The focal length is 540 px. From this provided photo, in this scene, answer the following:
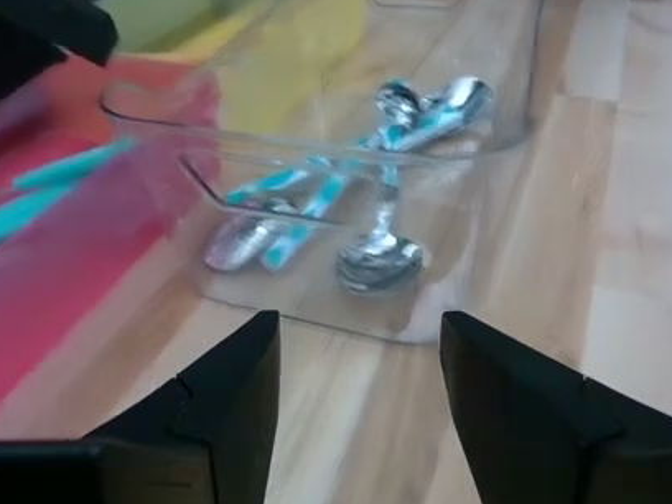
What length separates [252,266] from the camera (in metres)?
0.276

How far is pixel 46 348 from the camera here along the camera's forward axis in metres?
0.244

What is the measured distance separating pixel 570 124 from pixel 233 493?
37.2cm

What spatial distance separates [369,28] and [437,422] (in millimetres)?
420

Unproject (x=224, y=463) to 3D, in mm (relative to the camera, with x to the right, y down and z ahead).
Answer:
(-13, 25, 64)

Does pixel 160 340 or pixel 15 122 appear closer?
pixel 160 340

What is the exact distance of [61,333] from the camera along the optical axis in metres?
0.250

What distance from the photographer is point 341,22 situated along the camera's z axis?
448 mm

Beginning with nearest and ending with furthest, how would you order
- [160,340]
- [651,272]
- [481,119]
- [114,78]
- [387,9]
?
[160,340]
[651,272]
[114,78]
[481,119]
[387,9]

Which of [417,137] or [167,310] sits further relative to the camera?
[417,137]

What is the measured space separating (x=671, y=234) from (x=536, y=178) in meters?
0.078

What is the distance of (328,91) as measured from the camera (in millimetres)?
427

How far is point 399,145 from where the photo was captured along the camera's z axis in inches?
13.17

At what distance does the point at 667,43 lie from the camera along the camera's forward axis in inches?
18.27

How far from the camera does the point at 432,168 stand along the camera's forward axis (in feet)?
0.571

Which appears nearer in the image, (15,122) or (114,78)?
(114,78)

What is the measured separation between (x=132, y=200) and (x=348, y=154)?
0.477 ft

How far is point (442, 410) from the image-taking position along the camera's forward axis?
8.57 inches

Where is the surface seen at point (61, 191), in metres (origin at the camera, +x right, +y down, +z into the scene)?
(-0.167, -0.037, 0.315)

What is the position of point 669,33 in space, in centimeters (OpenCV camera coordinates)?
(29.7, -19.5, 48.1)

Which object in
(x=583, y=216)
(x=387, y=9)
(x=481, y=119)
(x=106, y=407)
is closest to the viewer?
(x=106, y=407)

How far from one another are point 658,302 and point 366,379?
0.471ft

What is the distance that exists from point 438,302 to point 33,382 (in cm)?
19.0
